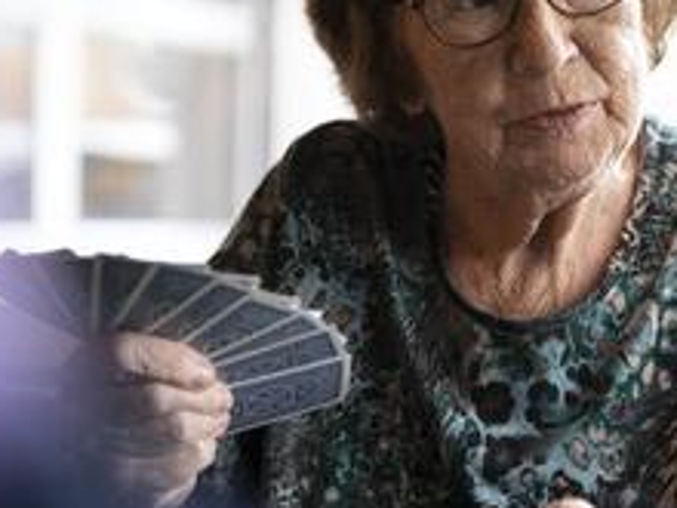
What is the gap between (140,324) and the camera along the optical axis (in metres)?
1.79

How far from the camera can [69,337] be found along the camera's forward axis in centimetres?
179

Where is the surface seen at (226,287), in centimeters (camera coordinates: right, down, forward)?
(-7, 2, 171)

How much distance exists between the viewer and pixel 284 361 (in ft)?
6.02

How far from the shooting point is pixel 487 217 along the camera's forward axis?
2214 mm

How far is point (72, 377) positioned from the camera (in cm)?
177

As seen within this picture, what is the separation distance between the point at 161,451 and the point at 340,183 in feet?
1.58

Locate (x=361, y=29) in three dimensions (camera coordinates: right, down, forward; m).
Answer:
(0.02, -0.20, 2.32)

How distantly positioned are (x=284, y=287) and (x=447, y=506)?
0.24m

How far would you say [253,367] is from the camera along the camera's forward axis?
184cm

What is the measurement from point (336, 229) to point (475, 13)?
8.4 inches

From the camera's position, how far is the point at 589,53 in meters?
2.16

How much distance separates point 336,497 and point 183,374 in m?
0.34

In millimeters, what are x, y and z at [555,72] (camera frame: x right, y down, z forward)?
(172, -144, 2125)

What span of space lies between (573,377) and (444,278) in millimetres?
148

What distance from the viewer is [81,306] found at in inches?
68.9

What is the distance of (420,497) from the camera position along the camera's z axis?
2.11 m
